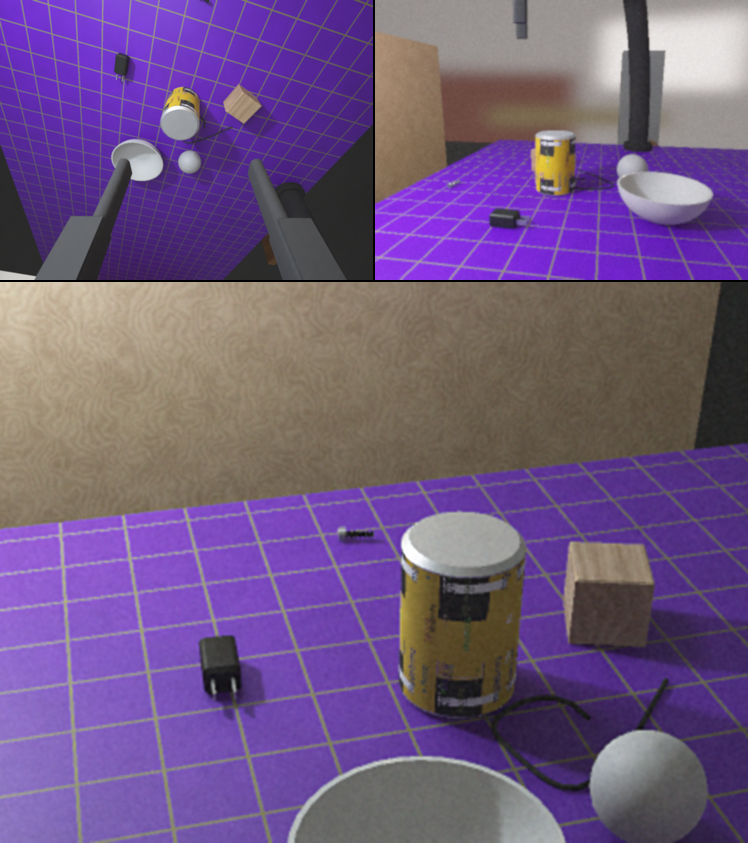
> How far into the scene is the can located at [181, 114], counting from the camera?
a) 345 mm
b) 494 mm
c) 1014 mm
d) 707 mm
a)
> How far into the scene is the charger located at [121, 64], counting from the camera?
a) 192 mm
b) 389 mm
b)
> How far into the scene is the cube located at [241, 104], counting from the camera?
a) 733 mm
b) 390 mm
c) 2593 mm
d) 1378 mm
b)
> How far into the scene is the ball located at [190, 162], counting from the camera?
a) 481 mm
b) 795 mm
a)
> How far into the scene is the spot at [123, 210], counting from the camera?
a) 241 mm
b) 411 mm
c) 141 mm
d) 702 mm
d)
> How far into the scene is the bowl located at [139, 159], counting from the camera?
a) 372 mm
b) 551 mm
b)
> Ranking the spot at [183, 231] and the spot at [294, 55] by distance from the camera, which comes out farther?
a) the spot at [183, 231]
b) the spot at [294, 55]
a)
